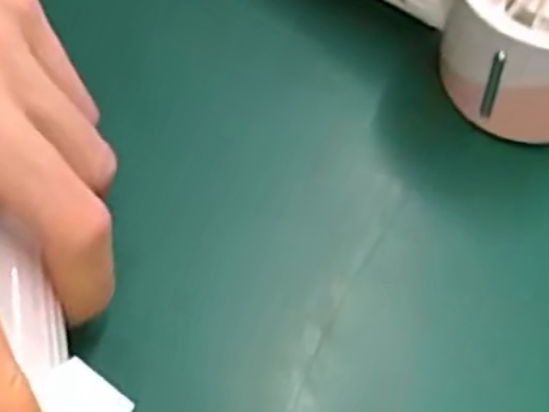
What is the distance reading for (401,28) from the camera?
0.286 metres

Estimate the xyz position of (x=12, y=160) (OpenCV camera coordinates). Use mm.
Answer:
(-62, -11, 190)

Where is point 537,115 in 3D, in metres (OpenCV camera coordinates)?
(0.083, -0.029, 0.259)

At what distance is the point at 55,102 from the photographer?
21.0cm

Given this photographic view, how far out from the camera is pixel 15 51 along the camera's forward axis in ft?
0.663

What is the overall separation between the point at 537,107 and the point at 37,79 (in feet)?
0.494

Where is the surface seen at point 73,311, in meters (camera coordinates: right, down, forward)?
(-0.054, 0.028, 0.217)

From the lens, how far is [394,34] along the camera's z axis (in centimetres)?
29.1

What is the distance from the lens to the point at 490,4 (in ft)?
0.781

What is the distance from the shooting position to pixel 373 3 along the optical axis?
282mm

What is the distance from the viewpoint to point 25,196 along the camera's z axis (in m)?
0.193

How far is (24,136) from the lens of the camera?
195 millimetres

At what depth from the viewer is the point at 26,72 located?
8.05 inches
